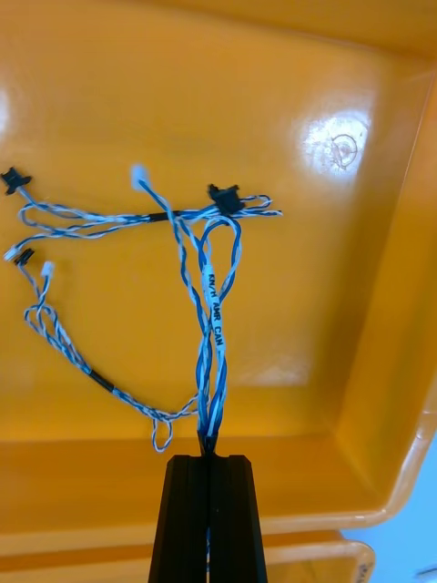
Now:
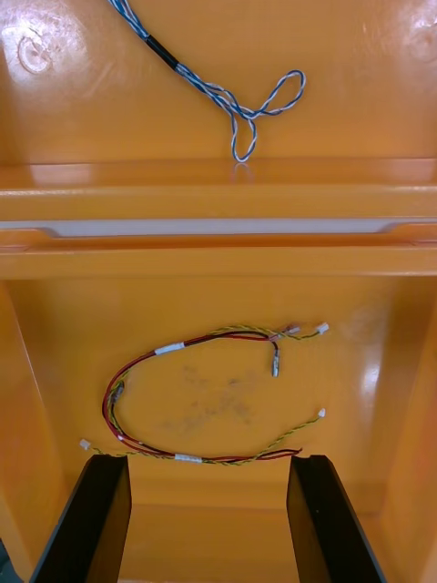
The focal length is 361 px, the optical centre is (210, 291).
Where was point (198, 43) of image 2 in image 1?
[130, 372]
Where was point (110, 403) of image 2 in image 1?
out of view
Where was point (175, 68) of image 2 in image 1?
[110, 391]
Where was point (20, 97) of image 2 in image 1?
out of view
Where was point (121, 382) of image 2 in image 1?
out of view
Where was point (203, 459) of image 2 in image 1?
out of view
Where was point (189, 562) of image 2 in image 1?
out of view
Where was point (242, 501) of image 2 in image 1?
out of view
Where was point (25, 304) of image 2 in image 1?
out of view
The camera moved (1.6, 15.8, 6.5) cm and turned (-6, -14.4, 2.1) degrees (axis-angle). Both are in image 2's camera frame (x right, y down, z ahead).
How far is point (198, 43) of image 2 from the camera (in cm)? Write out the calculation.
Same point in image 1: (130, 372)
Lens distortion: small
Corrected for the turn = (130, 372) rotated by (6, 14.4, -2.1) degrees = (225, 333)
Disparity in y = 333 − 43 = 290 px
Pixels from centre = 333 − 291 = 42 px
Depth = (focal length × move down − pixels from centre × move ahead) / disparity = (361 × 15.8 − 42 × 6.5) / 290 = (5703.8 − 273) / 290 = 5430.8 / 290 = 18.7 cm
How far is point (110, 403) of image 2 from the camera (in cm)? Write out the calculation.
Same point in image 1: out of view, so can't triangulate
Depth by eye ≈ 29.0 cm
